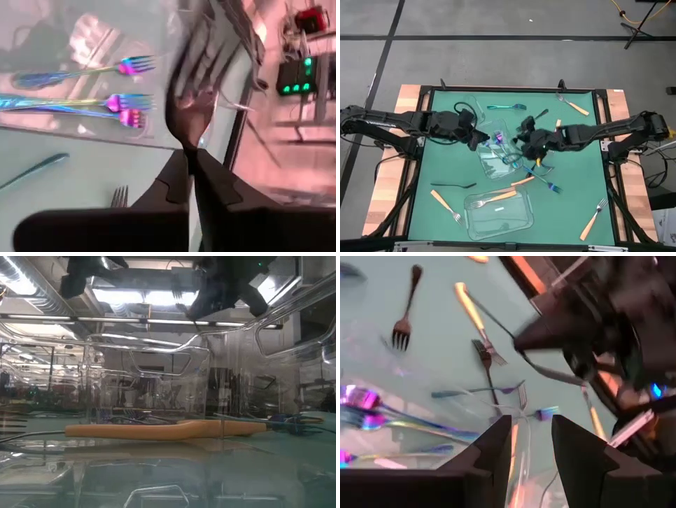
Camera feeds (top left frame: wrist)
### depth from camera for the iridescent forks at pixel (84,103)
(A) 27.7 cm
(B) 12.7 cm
A

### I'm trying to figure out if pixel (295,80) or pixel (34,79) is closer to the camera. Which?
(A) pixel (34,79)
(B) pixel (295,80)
A

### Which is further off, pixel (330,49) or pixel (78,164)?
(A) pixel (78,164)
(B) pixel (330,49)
B

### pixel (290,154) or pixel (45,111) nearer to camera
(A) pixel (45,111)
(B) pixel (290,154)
A

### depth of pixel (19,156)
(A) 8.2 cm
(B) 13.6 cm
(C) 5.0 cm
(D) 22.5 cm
D

